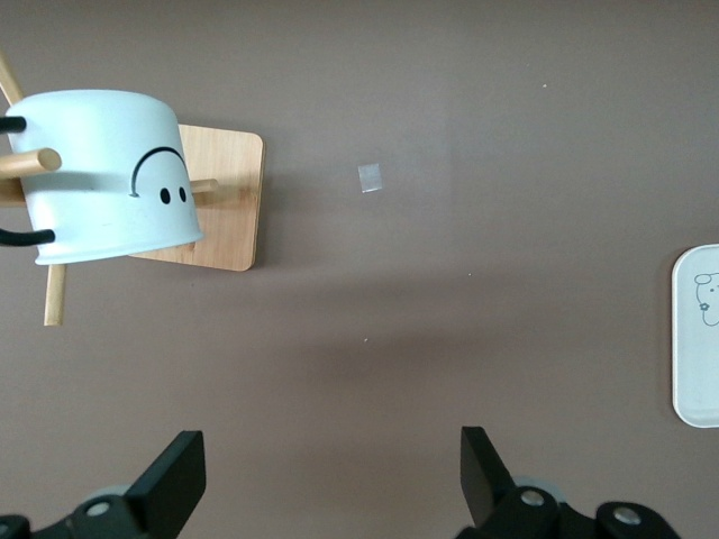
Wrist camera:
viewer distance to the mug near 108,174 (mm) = 231
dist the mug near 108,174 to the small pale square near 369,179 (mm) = 314
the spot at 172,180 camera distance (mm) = 258
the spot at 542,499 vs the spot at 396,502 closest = spot at 542,499
